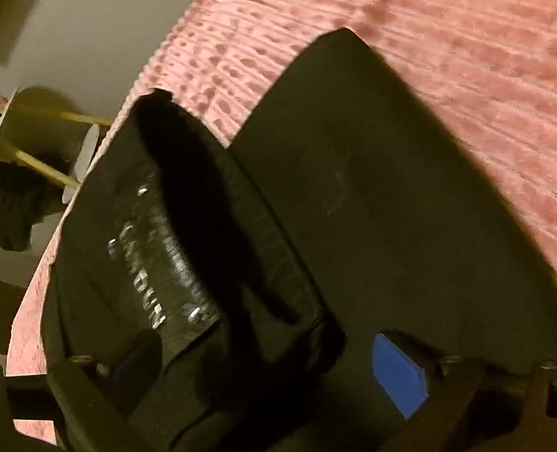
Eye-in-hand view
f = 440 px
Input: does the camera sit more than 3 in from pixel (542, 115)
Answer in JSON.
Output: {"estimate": true}
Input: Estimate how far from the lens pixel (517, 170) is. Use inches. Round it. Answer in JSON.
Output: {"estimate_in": 6}
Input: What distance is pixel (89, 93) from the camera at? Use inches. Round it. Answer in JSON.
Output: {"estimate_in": 73}
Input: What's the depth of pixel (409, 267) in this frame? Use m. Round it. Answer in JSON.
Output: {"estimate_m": 0.15}
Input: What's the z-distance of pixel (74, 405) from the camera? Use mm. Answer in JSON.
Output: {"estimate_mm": 71}
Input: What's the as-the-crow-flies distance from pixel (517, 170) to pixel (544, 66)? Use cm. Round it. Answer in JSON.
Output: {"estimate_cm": 5}
